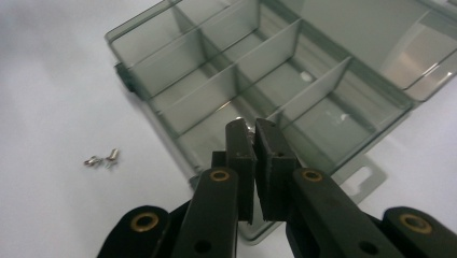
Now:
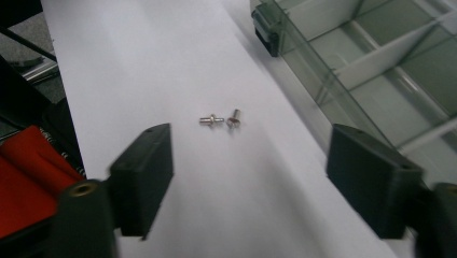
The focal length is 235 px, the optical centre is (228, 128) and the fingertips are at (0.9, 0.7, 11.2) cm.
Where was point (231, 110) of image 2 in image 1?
[110, 150]
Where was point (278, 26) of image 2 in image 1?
[131, 79]
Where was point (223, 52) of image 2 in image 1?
[107, 101]
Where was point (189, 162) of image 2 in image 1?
[76, 199]
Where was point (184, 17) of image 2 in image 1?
[78, 75]
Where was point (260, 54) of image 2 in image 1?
[135, 99]
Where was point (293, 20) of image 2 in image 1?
[139, 75]
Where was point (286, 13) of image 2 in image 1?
[130, 71]
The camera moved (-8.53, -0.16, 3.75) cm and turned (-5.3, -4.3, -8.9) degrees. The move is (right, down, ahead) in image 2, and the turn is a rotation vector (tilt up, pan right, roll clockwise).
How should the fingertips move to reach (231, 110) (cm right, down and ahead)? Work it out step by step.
Match in image 1: (110, 150)
Lens distortion: small
Corrected for the turn = (110, 150) rotated by (5.3, 4.3, 8.9) degrees = (131, 111)
Disparity in x = 131 - 231 = -100 px
Pixels from centre = 131 - 228 = -97 px
Depth = (focal length * move right - pixels from centre * move ahead) / disparity = (235 * (-8.53) - (-97) * 3.75) / (-100) = (-2004.55 - (-363.75)) / (-100) = -1640.8 / (-100) = 16.4 cm
Right of the camera = (x - centre x) * depth / focal length = (231 - 228) * 16.4 / 235 = 0.2 cm
Down from the camera = (y - centre y) * depth / focal length = (110 - 128) * 16.4 / 235 = -1.3 cm
Offset = (right, down, depth) - fingertips = (0.2, -1.3, 16.4) - (0.9, 0.7, 11.2) = (-0.7, -2.0, 5.2) cm
If I closed now, would that point be between the fingertips? no
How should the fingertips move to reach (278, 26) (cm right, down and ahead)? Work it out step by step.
Match in image 1: (131, 79)
Lens distortion: small
Corrected for the turn = (131, 79) rotated by (5.3, 4.3, 8.9) degrees = (159, 44)
Disparity in x = 159 - 278 = -119 px
Pixels from centre = 159 - 228 = -69 px
Depth = (focal length * move right - pixels from centre * move ahead) / disparity = (235 * (-8.53) - (-69) * 3.75) / (-119) = (-2004.55 - (-258.75)) / (-119) = -1745.8 / (-119) = 14.7 cm
Right of the camera = (x - centre x) * depth / focal length = (278 - 228) * 14.7 / 235 = 3.1 cm
Down from the camera = (y - centre y) * depth / focal length = (26 - 128) * 14.7 / 235 = -6.4 cm
Offset = (right, down, depth) - fingertips = (3.1, -6.4, 14.7) - (0.9, 0.7, 11.2) = (2.2, -7.1, 3.5) cm
If I closed now, would that point be between the fingertips? no
